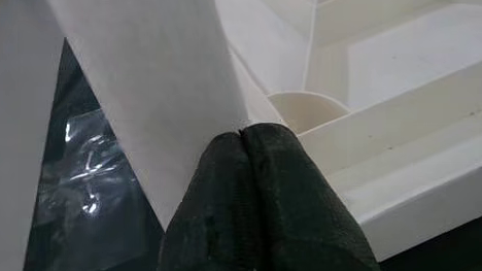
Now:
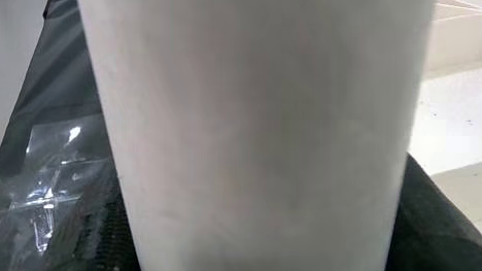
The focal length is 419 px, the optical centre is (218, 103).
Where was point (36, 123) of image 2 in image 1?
[69, 117]
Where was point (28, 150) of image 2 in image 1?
[66, 139]
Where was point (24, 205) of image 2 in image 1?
[69, 180]
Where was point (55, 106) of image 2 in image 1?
[82, 99]
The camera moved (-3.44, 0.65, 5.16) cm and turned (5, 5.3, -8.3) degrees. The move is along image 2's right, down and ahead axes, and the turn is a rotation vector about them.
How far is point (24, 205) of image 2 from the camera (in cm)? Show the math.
Same point in image 1: (69, 180)
Lens distortion: small
With the camera's turn undone = (69, 180) rotated by (-5, -5.3, 8.3) degrees = (8, 196)
Shift in x = 8 − 24 = -16 px
Pixels from centre = 8 − 218 = -210 px
Depth = (focal length × move right − pixels from centre × move ahead) ÷ shift = (419 × (-3.44) − (-210) × 5.16) ÷ (-16) = (-1441.36 − (-1083.6)) ÷ (-16) = -357.76 ÷ (-16) = 22.4 cm
